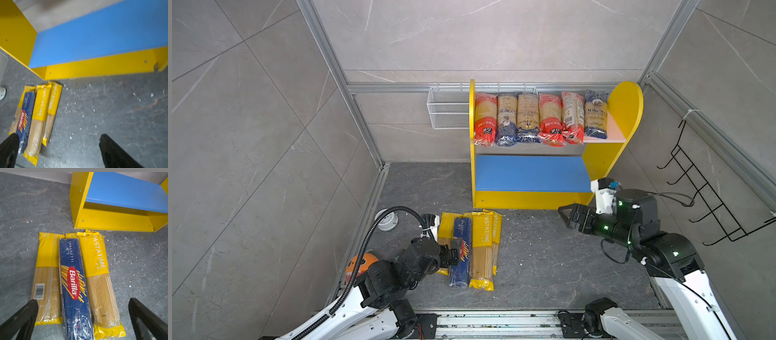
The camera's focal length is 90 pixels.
Q1. Range to the point at (129, 130)? A rough figure will do. Write numbers in words.
A1. Thirty-six centimetres

Q2. I'm trying to figure out if the point at (129, 157) or the point at (93, 85) is closer to the camera. Which?
A2. The point at (129, 157)

Q3. Camera-to-point at (154, 123) range? A rough figure will do. Write numbers in words.
A3. Thirty-six centimetres

Q4. Range to the point at (80, 72)? A rough figure will do. Write numbers in words.
A4. Forty-seven centimetres

Q5. Is the camera more than 19 centimetres away from the point at (144, 33)? Return a boolean.
A5. True

Q6. Say the depth of the point at (87, 144). A rough figure will do. Write numbers in words.
A6. Thirty-seven centimetres

Q7. How far is the point at (154, 123) located from the point at (129, 157)? A rough figure will do. Write numbers in words.
A7. Thirty-five centimetres

Q8. distance the point at (144, 33) and the point at (93, 85)
A rough figure will do. Write numbers in words.
A8. Twenty-three centimetres

